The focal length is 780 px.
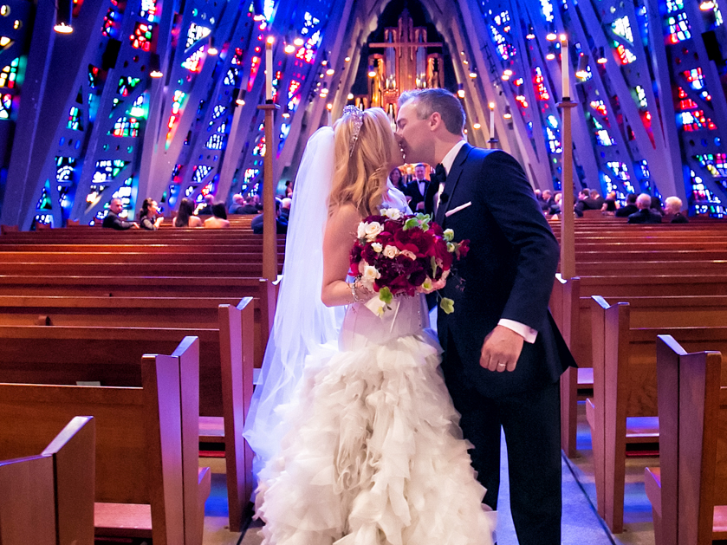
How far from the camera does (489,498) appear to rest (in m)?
2.91

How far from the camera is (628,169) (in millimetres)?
16060

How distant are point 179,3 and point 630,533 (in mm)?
12267

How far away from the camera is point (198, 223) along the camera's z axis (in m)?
13.7

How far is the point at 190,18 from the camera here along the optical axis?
14.1m

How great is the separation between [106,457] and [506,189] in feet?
5.03

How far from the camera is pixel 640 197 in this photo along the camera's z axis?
13.0 meters

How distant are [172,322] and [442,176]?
1.71 metres

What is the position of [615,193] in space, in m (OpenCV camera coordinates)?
(5.67, -1.82, 17.28)

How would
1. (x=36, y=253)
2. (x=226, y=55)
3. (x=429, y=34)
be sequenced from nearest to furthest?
(x=36, y=253), (x=226, y=55), (x=429, y=34)

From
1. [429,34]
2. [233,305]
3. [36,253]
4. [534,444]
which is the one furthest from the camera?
[429,34]

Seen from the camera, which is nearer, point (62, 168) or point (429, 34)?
point (62, 168)

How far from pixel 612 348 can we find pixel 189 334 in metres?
1.71

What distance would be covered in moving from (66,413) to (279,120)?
18.9 metres

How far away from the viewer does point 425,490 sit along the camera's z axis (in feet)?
7.67

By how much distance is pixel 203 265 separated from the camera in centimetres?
553

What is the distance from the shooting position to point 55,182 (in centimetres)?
1147

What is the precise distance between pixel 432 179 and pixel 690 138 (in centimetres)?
1156

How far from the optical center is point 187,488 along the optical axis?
2.76 m

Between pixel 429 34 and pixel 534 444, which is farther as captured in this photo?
pixel 429 34

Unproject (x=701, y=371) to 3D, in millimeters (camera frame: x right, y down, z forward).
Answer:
(1017, 286, 2377)

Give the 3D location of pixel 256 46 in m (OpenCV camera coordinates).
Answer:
(-2.61, -5.60, 18.56)

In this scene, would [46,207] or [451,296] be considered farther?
[46,207]
